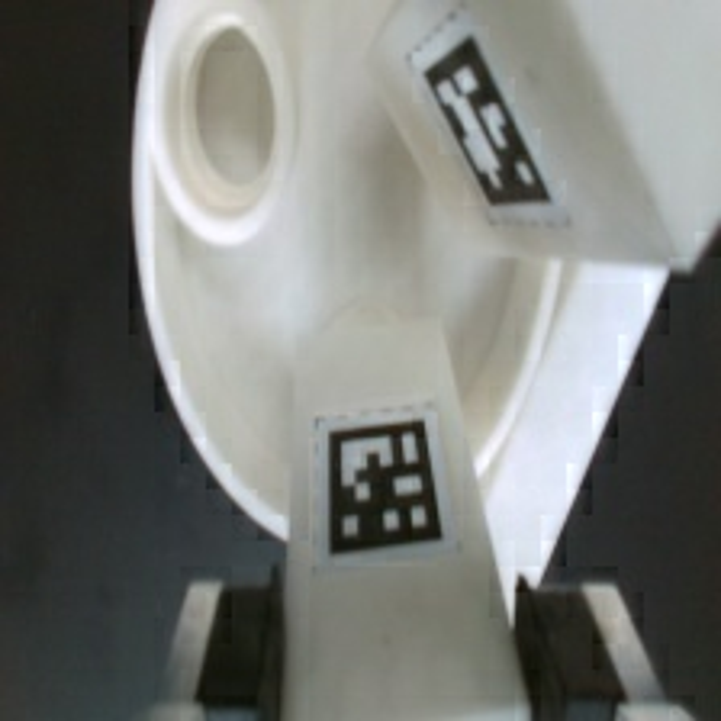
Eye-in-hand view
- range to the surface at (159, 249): 4.9 inches
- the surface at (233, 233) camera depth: 5.3 inches
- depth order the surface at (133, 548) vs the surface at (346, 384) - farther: The surface at (133, 548)
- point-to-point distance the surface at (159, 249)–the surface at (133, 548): 2.6 inches
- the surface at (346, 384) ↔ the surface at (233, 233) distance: 2.2 inches
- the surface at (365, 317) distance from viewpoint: 5.8 inches
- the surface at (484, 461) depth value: 5.2 inches
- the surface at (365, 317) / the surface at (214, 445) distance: 1.8 inches
